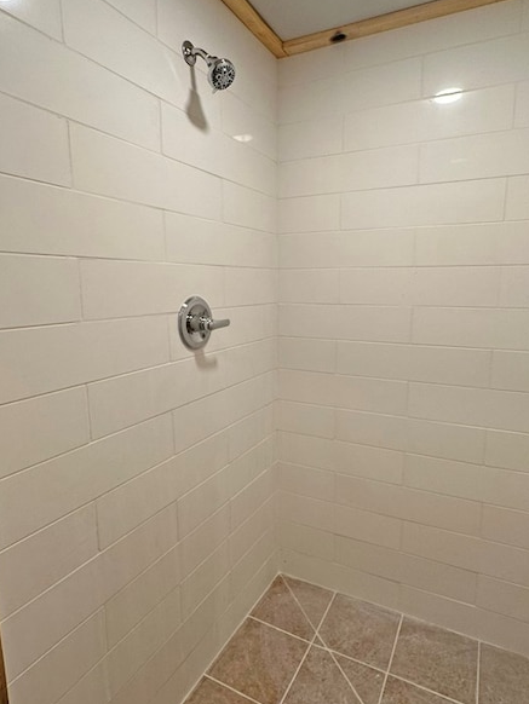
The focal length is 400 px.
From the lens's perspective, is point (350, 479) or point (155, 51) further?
point (350, 479)

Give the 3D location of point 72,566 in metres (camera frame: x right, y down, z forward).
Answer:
(-0.42, 0.47, 0.91)

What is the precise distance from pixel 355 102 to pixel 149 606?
5.72ft

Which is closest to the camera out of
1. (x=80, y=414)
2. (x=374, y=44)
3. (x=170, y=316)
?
(x=80, y=414)

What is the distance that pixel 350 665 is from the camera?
1383 millimetres

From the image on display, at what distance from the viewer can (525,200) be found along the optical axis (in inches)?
47.3

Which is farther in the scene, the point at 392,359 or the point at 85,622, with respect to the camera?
the point at 392,359

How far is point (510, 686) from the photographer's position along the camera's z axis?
129 centimetres

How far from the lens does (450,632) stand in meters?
1.50

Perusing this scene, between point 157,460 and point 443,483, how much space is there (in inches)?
40.1

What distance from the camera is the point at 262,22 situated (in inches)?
52.0

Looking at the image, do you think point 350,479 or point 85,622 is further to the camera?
point 350,479

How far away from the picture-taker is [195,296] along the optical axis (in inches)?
47.1

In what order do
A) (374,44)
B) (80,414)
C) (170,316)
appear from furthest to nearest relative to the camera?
(374,44), (170,316), (80,414)

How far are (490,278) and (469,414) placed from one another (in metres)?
0.47

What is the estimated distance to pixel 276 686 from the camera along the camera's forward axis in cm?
133

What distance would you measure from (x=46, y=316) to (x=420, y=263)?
3.79 feet

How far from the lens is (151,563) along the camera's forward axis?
1122mm

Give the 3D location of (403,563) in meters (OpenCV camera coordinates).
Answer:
(0.55, 0.83, 1.56)

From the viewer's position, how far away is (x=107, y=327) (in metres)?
0.94

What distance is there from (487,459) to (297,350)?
0.80m

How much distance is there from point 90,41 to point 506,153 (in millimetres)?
1187

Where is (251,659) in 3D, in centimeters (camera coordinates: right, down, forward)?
(-4, 108, 143)
